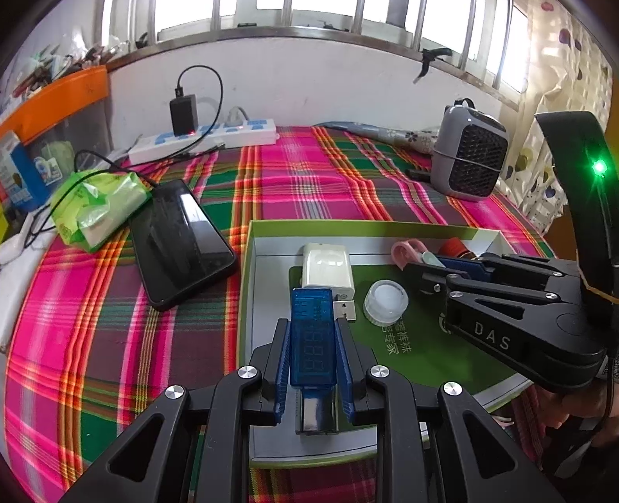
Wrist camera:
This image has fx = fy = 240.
The distance from the camera to the spot at pixel column 115, row 171 is 12 inches.
The photo places the spot at pixel column 465, row 167 at a depth of 10 inches.
distance from the spot at pixel column 146, row 281 to the spot at pixel column 326, row 270 is roughly 5 inches
The estimated depth of the spot at pixel column 326, row 270 from the camera is 6 inches.
